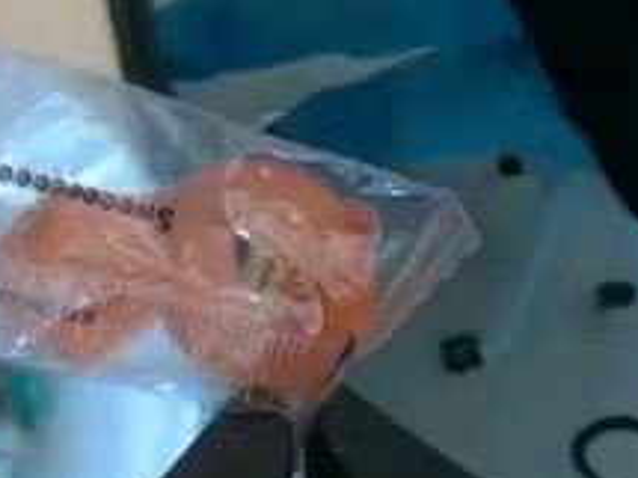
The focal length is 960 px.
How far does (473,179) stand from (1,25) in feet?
4.258

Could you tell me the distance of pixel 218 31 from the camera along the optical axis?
954mm

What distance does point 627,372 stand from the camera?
1.757m

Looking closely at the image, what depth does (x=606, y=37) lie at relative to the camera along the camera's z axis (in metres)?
0.665

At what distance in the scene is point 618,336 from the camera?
5.734 feet

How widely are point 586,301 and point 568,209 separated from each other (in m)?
0.161

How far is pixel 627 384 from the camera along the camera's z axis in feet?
5.757

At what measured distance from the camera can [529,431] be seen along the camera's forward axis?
1598 millimetres

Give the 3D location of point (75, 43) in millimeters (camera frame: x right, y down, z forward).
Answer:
(-91, -73, 352)

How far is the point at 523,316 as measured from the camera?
1602 mm

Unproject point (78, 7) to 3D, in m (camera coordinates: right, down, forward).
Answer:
(-0.091, -0.087, 0.355)

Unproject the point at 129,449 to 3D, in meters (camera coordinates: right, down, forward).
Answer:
(-0.049, 0.054, 0.240)

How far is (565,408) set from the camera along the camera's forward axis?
1655 millimetres

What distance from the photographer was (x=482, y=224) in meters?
1.578
